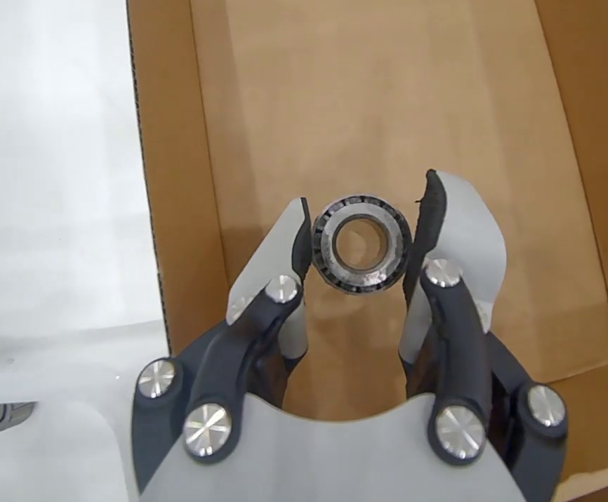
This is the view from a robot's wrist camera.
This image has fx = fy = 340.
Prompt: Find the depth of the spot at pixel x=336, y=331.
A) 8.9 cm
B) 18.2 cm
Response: B

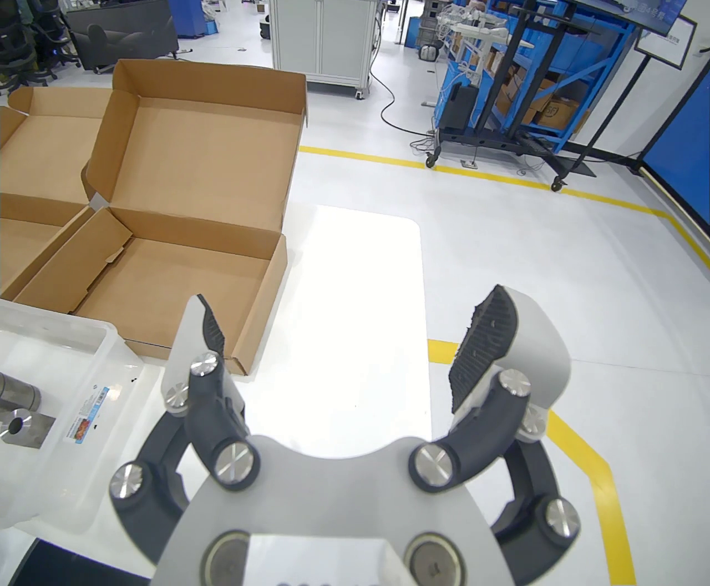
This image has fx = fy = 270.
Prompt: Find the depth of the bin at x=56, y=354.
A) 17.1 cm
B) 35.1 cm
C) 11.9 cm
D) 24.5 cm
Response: B

